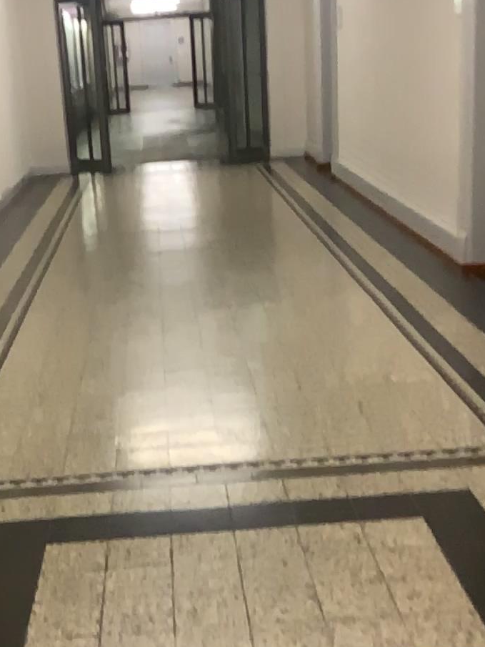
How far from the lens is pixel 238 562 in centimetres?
345

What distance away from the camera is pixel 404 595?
321 centimetres

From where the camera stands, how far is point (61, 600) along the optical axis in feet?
10.6

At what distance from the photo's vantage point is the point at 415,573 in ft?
11.0

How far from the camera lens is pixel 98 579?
3366 mm
